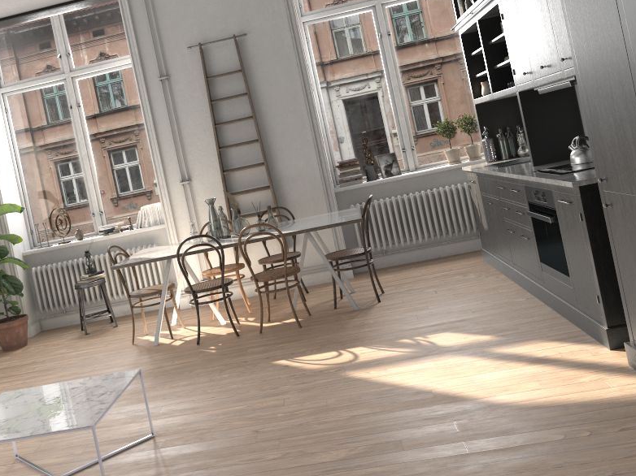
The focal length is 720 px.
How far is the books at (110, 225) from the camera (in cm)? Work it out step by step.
Opposite edges: (101, 228), (125, 223)
Real size ≈ 28.3 cm
Size in the image = √((125 − 101)² + (228 − 223)²) = 25 px
Distance from the camera = focal length × real size ÷ size in the image = 720 × 28.3 ÷ 25 = 815.0 cm
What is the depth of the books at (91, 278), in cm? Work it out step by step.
Opposite edges: (77, 282), (104, 277)
Real size ≈ 30.5 cm
Size in the image = √((104 − 77)² + (282 − 277)²) = 27 px
Distance from the camera = focal length × real size ÷ size in the image = 720 × 30.5 ÷ 27 = 813.3 cm
